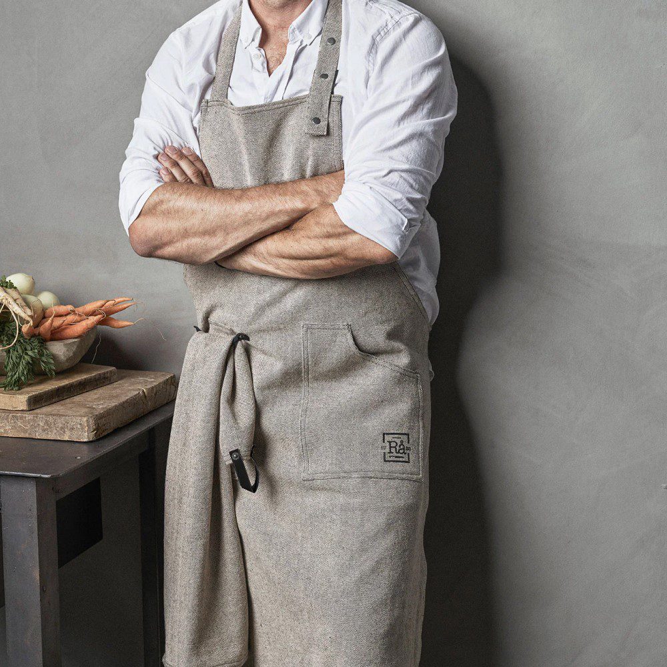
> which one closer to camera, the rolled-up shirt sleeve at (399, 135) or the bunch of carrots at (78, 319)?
the rolled-up shirt sleeve
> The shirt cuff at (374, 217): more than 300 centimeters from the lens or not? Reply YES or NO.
NO
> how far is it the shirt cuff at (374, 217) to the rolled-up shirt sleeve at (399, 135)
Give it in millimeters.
128 millimeters
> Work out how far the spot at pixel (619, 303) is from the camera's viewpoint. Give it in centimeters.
183.3 centimeters
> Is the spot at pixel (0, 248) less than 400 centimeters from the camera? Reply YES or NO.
YES
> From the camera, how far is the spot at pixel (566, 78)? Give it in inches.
70.5 inches
